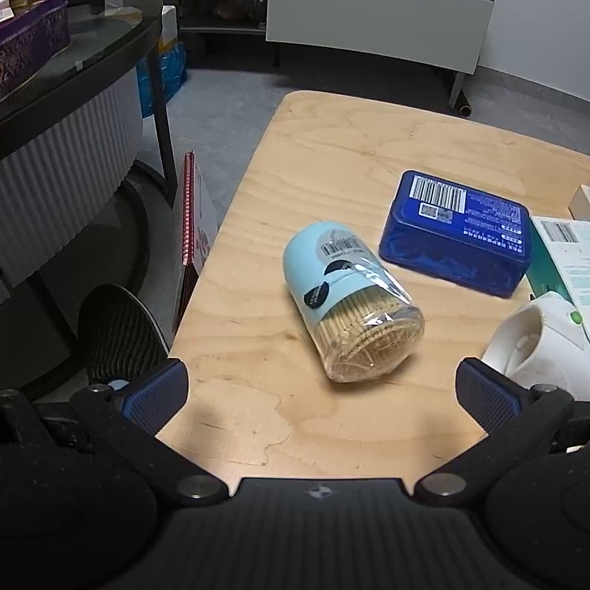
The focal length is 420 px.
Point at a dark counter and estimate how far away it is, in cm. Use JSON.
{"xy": [95, 52], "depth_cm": 32.2}
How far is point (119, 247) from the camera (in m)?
0.739
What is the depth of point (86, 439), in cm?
8.0
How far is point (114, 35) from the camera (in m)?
0.356
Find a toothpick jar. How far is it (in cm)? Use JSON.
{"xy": [353, 302], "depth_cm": 17.7}
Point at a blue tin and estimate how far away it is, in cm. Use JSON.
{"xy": [456, 232], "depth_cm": 23.2}
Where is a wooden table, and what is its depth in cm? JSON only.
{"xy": [353, 165], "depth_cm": 32.3}
